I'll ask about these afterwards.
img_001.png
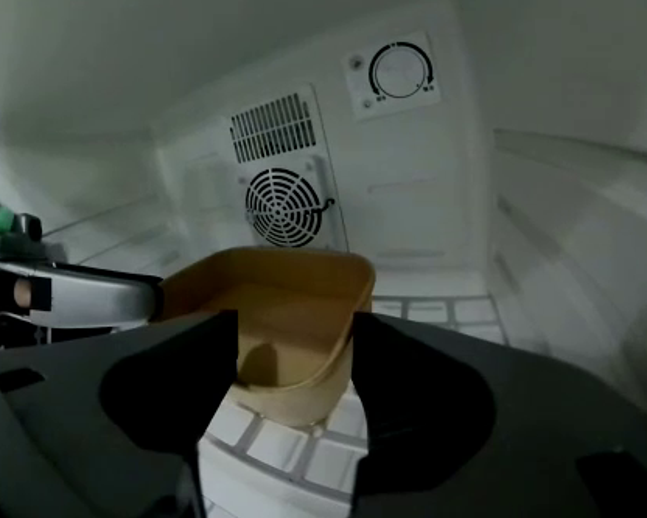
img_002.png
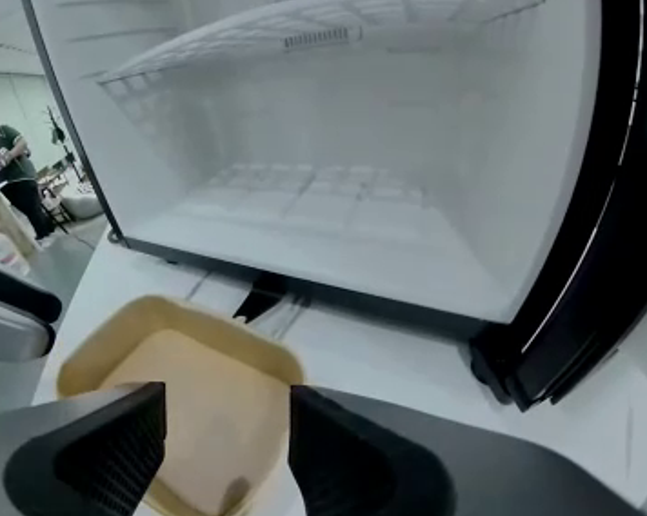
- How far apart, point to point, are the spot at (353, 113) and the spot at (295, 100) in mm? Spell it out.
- Seventy-five millimetres
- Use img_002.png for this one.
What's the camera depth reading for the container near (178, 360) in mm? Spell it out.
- One hundred ninety-three millimetres
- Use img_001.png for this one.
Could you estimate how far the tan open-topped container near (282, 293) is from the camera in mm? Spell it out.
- One hundred sixty-nine millimetres
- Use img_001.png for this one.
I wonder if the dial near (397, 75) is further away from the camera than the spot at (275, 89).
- No
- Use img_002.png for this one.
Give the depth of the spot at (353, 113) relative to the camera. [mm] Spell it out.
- Three hundred thirteen millimetres
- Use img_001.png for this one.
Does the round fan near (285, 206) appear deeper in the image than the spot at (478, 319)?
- Yes
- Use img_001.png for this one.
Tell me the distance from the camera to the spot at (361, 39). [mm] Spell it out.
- One hundred twenty-four millimetres
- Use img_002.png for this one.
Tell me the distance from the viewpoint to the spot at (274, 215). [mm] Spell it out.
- Two hundred sixty-four millimetres
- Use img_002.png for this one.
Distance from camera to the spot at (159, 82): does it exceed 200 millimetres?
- Yes
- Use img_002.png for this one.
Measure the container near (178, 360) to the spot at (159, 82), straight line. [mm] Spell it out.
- Three hundred twenty-one millimetres
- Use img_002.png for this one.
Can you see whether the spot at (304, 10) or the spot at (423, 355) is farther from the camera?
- The spot at (423, 355)
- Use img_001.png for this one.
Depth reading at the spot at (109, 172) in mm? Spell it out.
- One hundred eighty-six millimetres
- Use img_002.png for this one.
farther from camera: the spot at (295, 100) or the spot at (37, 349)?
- The spot at (295, 100)
